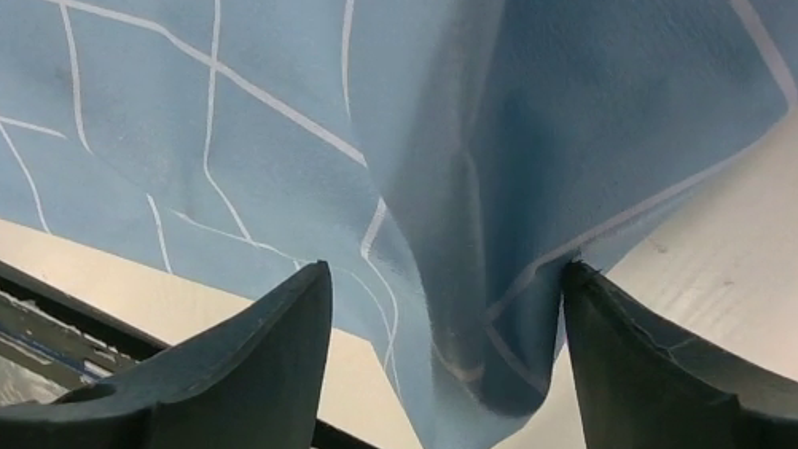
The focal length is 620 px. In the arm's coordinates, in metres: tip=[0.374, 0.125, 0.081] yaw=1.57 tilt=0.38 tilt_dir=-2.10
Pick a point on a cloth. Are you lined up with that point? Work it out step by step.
Cloth: at (427, 54)
Where the gripper would land: (518, 122)
Gap right in the picture ≈ -0.016 m
Gap up in the picture ≈ 0.038 m
Picture right, in the arm's axes = (cos(yaw), sin(yaw)) = (cos(1.57), sin(1.57)) = (0.001, 1.000)
Picture up, in the arm's axes = (-sin(yaw), cos(yaw)) = (-1.000, 0.001)
Move = gap right · picture right + gap up · picture up = -0.016 · (0.001, 1.000) + 0.038 · (-1.000, 0.001) = (-0.038, -0.016) m
Goal = tip + move = (0.374, 0.125) + (-0.038, -0.016) = (0.336, 0.109) m
Length of the move = √((-0.038)² + (-0.016)²) = 0.041 m
Lined up (within 0.02 m)? 0.041 ≥ 0.02, so no
